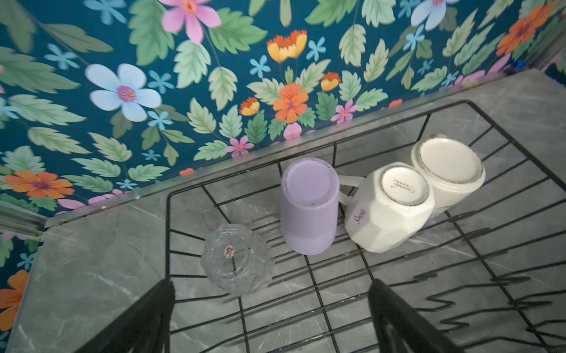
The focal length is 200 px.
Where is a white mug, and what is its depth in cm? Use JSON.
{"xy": [390, 207], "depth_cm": 20.4}
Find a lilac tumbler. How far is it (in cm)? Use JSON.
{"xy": [311, 181], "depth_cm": 20.6}
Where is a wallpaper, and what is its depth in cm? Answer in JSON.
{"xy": [144, 90], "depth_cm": 28.8}
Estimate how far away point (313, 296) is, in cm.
28.7
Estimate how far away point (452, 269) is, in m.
0.285
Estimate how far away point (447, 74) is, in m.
0.434
